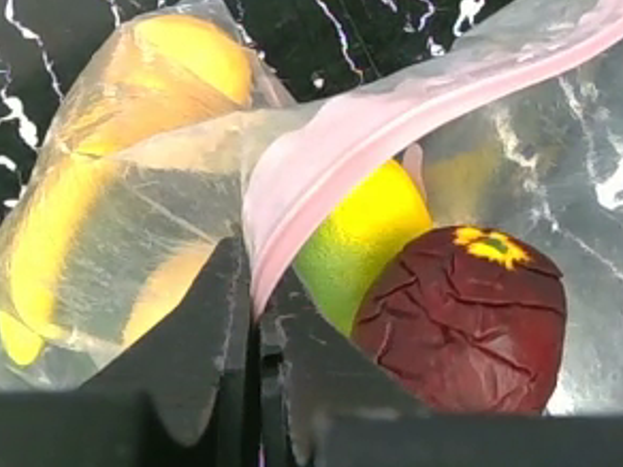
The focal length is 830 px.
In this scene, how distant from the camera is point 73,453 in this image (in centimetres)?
3.4

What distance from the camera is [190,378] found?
0.290 feet

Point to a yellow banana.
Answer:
[86,216]

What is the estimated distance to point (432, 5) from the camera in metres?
0.408

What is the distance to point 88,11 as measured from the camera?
419 mm

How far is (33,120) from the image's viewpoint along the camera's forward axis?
0.420 meters

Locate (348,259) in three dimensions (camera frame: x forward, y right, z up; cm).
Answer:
(28.0, 1.2, -0.8)

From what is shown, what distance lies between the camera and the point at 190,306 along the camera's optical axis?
11.2 centimetres

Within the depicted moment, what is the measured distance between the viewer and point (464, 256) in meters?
0.245

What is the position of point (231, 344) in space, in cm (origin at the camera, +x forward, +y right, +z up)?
(10.0, -1.0, -1.3)

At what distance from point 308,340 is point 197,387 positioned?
20 mm

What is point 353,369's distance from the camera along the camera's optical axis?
0.309 ft

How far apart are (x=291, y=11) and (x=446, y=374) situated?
237mm

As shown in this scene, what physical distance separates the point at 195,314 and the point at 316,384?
0.087ft
